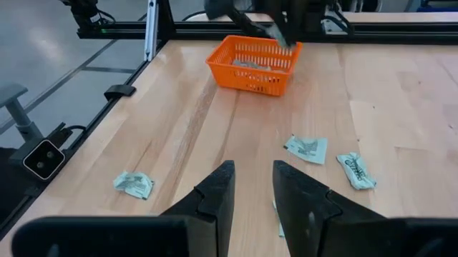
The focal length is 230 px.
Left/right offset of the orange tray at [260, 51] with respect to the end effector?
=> Looks like 47 mm right.
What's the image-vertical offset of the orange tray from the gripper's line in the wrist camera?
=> Around 43 mm up, I think.
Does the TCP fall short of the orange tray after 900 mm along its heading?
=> no
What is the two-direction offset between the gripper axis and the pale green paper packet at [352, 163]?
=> Move the gripper 147 mm right and 89 mm down.
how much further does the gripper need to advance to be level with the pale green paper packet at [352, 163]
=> About 172 mm along the axis.
